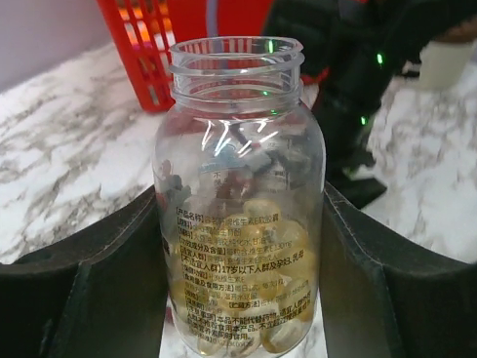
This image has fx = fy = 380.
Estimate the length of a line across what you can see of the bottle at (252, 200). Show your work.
Real span ~ 4.5 cm
Edge pixels: (158, 200), (321, 200)
Span in pixels = 321 - 158 = 163 px
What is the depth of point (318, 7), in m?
0.30
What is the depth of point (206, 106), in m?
0.09
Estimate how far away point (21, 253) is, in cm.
41.6
